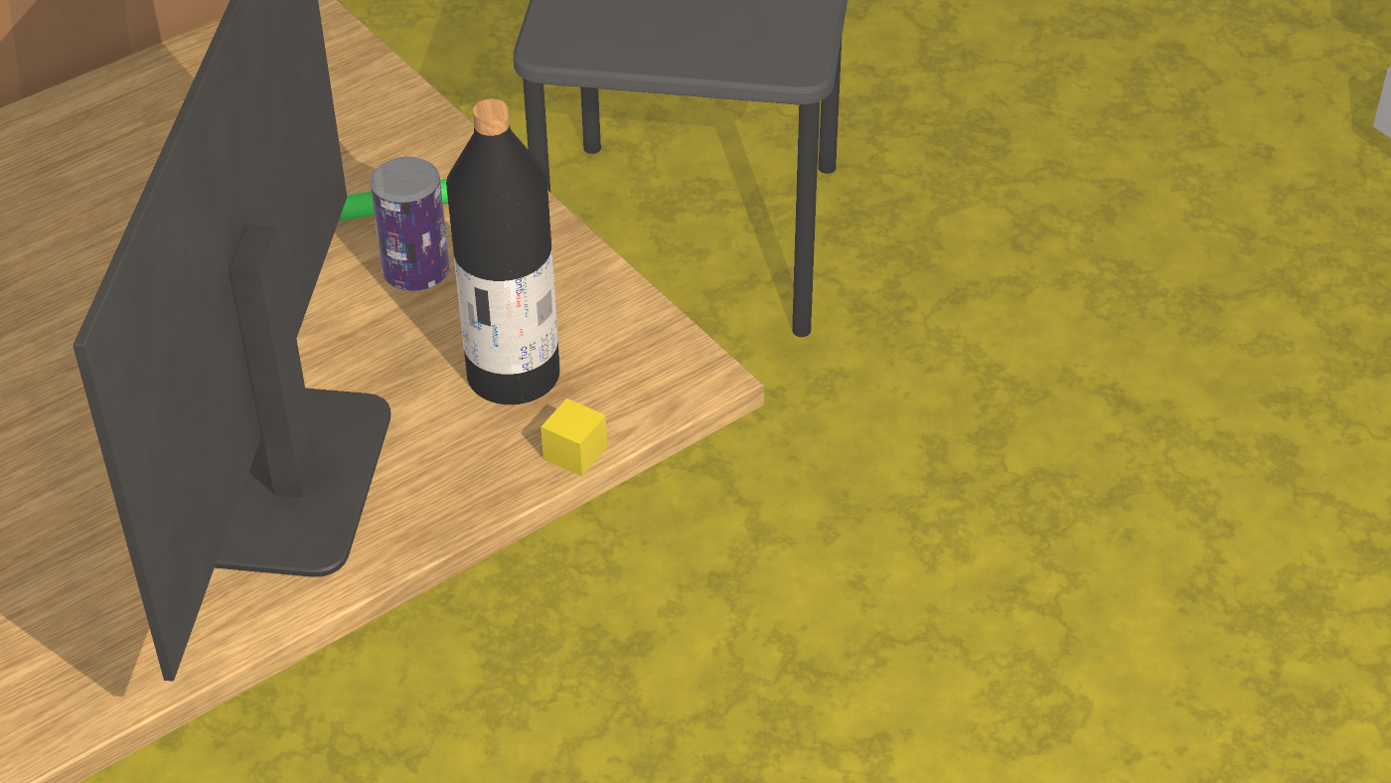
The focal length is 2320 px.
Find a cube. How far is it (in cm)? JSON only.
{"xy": [574, 437], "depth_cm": 206.8}
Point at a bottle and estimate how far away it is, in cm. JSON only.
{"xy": [504, 262], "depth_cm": 203.2}
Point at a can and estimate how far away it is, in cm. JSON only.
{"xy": [410, 224], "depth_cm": 220.1}
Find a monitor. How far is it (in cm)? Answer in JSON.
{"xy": [228, 334], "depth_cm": 189.0}
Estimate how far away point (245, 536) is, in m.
2.030
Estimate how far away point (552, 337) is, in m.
2.134
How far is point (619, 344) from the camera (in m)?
2.213
